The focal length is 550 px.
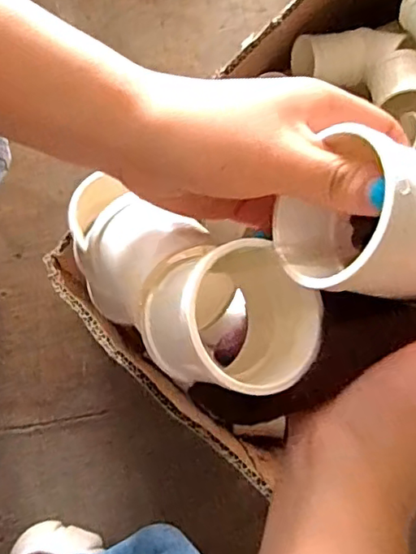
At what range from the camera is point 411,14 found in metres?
0.511

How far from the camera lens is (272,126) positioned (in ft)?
0.650

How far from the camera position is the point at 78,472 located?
0.670 meters

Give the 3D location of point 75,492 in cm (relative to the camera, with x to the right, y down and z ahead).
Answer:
(-16.1, 25.2, 66.5)

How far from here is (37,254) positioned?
0.706m

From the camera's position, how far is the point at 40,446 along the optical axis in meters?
0.676

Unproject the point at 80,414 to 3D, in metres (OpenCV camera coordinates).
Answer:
(-0.160, 0.165, 0.681)

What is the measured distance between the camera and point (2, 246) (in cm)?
70.8

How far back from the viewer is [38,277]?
69.6 cm

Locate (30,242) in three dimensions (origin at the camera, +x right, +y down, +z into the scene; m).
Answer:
(-0.239, -0.048, 0.710)

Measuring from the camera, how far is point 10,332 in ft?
2.234

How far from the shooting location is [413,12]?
20.04 inches
